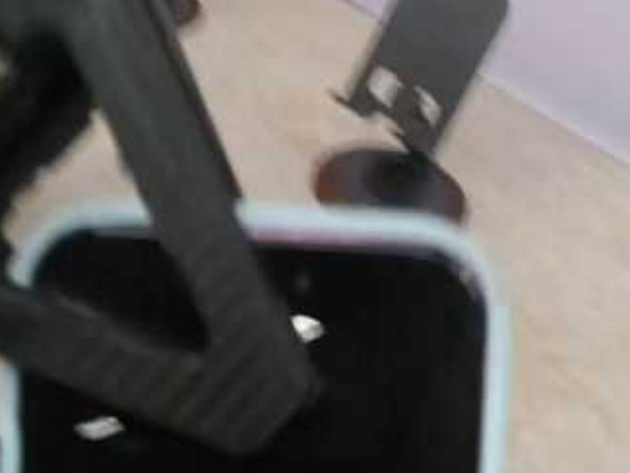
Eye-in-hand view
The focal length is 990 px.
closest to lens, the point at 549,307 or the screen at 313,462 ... screen at 313,462
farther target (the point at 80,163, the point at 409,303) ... point at 80,163
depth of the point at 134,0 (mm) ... 133
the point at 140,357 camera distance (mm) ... 138
